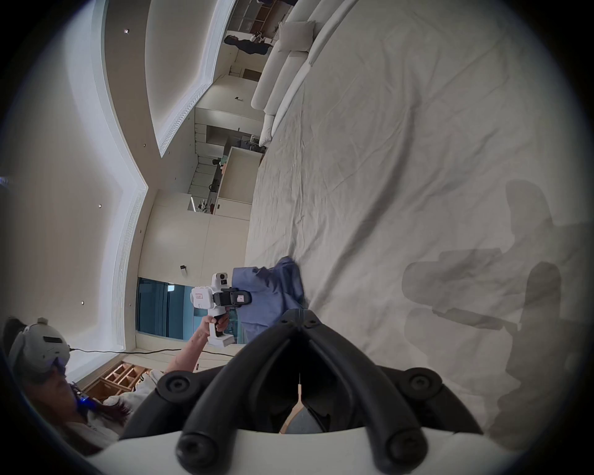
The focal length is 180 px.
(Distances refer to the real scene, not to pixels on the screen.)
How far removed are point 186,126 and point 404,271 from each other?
5416mm

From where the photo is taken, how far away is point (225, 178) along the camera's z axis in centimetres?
389.3

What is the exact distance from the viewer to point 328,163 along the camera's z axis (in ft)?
1.036

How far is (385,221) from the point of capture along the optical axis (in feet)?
0.607

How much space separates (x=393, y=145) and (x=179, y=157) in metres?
5.359

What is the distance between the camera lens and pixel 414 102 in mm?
138

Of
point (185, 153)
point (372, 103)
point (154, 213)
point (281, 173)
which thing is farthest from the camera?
point (185, 153)

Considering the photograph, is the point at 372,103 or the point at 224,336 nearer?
the point at 372,103

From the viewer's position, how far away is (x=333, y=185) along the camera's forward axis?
0.295 metres

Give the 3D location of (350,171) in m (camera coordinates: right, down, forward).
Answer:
(0.084, -0.102, 0.252)

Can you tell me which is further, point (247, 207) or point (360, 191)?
point (247, 207)

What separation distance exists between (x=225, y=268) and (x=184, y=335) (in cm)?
290.6

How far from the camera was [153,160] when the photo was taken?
7.801ft

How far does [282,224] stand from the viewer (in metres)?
0.515

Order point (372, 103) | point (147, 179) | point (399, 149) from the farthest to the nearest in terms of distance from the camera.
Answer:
point (147, 179), point (372, 103), point (399, 149)

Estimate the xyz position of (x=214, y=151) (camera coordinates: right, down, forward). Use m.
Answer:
(-2.863, -3.031, 5.252)

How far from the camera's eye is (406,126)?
15.5cm

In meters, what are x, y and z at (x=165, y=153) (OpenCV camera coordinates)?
(-2.860, -1.840, 2.876)

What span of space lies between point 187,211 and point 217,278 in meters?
3.434

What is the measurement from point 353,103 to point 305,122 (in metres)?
0.262

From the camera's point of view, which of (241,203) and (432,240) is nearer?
(432,240)

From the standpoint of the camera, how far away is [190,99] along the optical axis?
10.720ft

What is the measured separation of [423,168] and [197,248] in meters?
3.629
